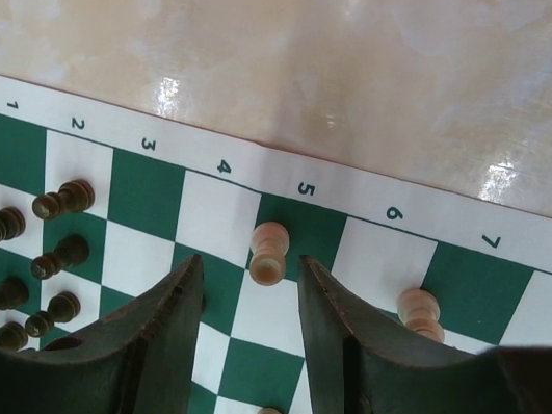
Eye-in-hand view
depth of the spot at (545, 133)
14.7 cm

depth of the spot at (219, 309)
19.5 cm

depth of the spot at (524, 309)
16.4 cm

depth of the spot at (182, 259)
19.3 cm

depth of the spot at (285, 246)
17.1 cm

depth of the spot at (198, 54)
16.6 cm

